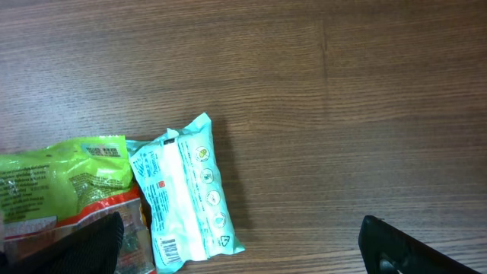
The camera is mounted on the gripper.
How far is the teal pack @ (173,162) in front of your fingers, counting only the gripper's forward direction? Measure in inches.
4.2in.

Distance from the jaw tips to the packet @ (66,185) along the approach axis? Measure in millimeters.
113mm.

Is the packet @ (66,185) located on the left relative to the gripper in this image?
Yes.

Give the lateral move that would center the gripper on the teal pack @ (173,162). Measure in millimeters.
58mm to the left.

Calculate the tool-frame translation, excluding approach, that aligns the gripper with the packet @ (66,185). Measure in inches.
6.4in to the left and 2.5in down.

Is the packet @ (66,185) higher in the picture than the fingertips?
Yes.

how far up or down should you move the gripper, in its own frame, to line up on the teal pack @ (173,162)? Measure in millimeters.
35mm down.

